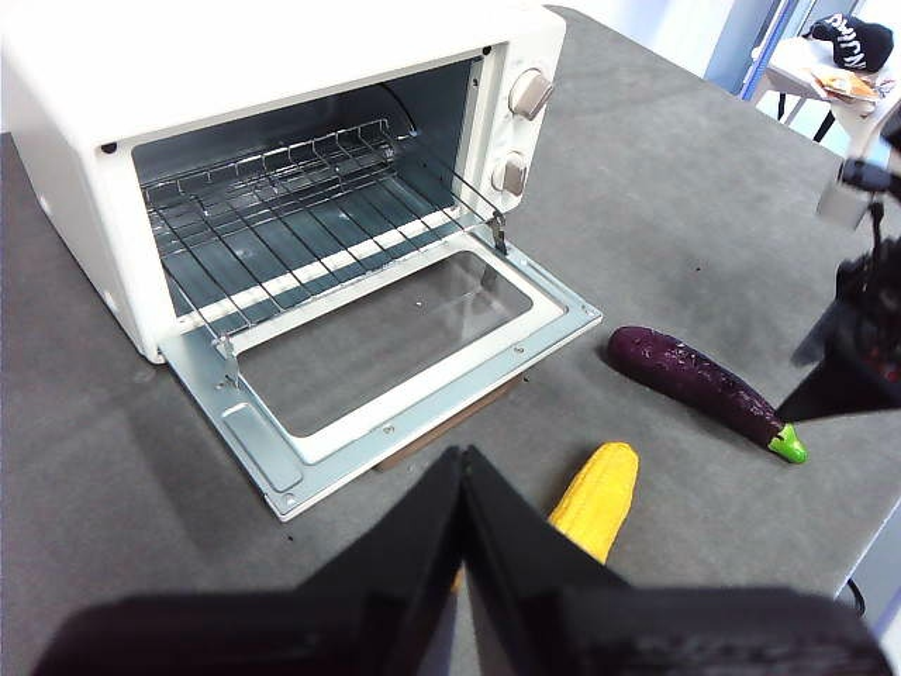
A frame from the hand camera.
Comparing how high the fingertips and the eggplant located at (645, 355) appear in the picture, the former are lower.
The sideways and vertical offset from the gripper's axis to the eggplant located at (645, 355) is 14.7 cm to the right and 12.1 cm down.
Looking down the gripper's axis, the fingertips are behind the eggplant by 37.1 cm.
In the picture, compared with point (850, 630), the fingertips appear higher.
